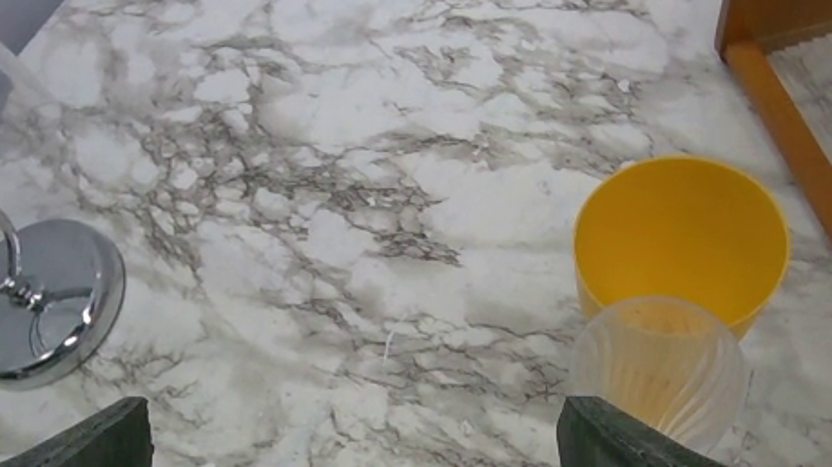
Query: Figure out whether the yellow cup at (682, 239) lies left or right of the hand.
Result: right
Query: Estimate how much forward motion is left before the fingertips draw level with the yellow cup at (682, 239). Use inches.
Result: 5.9
